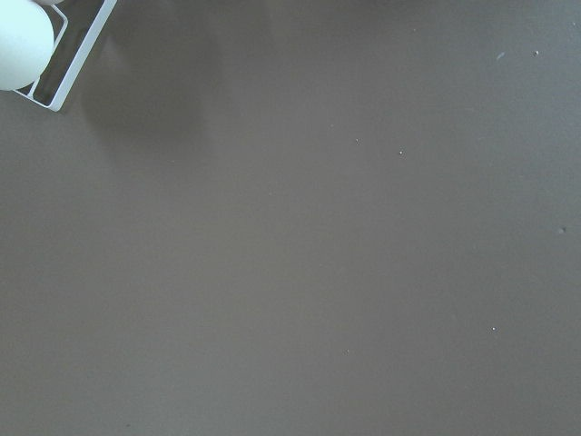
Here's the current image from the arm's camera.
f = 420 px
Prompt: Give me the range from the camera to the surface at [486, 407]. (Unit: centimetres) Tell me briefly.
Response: The depth of the surface at [486, 407] is 38.2 centimetres.

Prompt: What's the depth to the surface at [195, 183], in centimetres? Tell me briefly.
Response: From the lens, the surface at [195, 183] is about 40.6 centimetres away.

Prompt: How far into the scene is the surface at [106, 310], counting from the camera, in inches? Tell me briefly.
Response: From the viewpoint of this photo, the surface at [106, 310] is 16.1 inches away.

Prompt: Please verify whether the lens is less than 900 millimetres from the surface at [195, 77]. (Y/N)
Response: Y

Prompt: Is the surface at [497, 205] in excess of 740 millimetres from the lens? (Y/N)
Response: N

